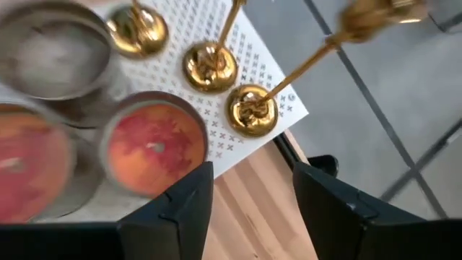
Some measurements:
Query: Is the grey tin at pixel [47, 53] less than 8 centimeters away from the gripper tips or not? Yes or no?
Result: No.
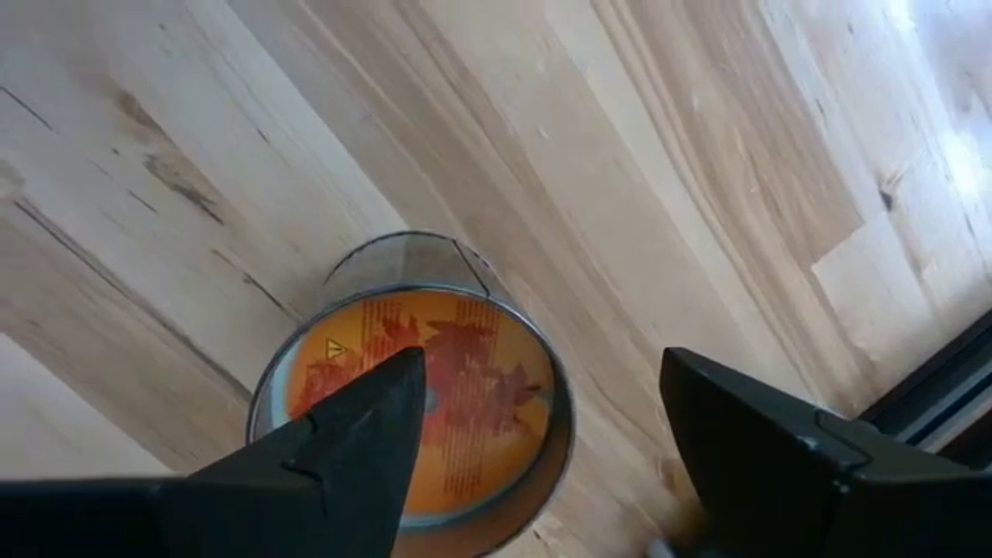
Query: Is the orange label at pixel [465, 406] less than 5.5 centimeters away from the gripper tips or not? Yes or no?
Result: Yes.
